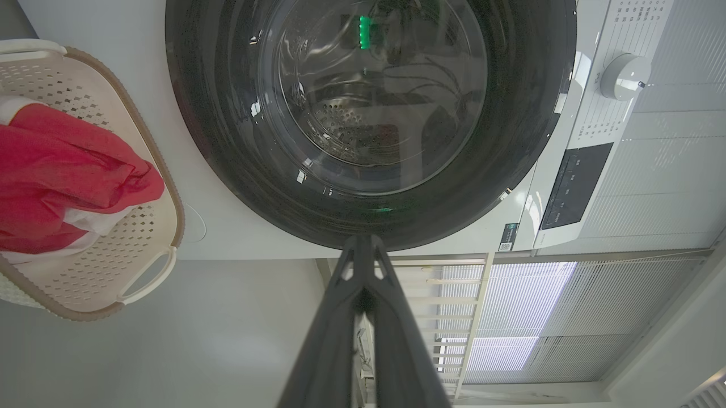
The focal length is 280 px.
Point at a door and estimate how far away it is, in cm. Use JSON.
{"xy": [227, 141], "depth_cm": 38.6}
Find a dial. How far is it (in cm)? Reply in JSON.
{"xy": [621, 76], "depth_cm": 33.4}
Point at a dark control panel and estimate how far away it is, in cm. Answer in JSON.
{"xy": [572, 187], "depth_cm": 43.8}
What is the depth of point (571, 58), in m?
0.307
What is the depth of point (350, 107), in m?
0.427
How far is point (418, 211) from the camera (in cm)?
42.7
